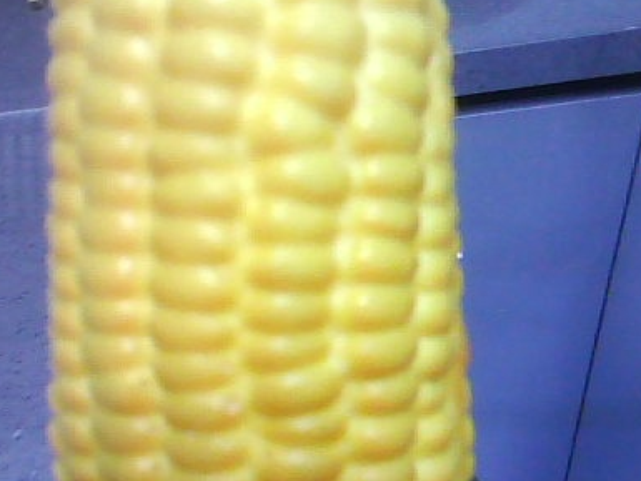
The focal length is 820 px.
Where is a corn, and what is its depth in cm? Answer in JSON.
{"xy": [263, 428], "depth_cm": 7.8}
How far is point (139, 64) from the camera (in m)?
0.075
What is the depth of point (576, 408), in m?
1.009
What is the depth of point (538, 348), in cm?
93.3
